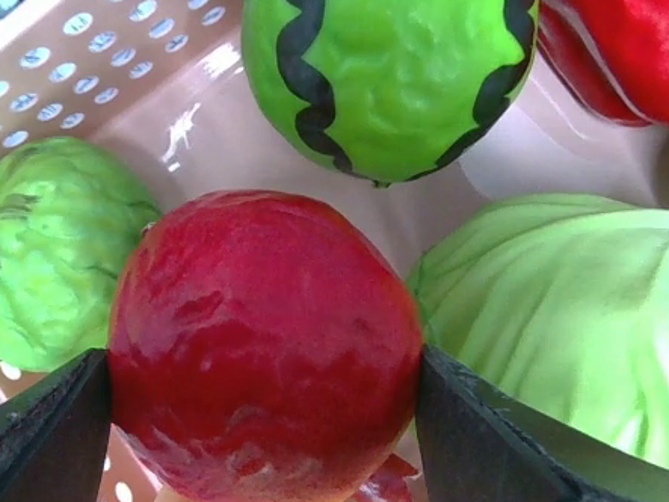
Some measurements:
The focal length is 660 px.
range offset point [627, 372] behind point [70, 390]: 3 centimeters
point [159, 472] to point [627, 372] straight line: 10 centimeters
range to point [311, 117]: 17 centimeters
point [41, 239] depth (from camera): 17 centimeters
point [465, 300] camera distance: 16 centimeters
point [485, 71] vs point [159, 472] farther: point [485, 71]
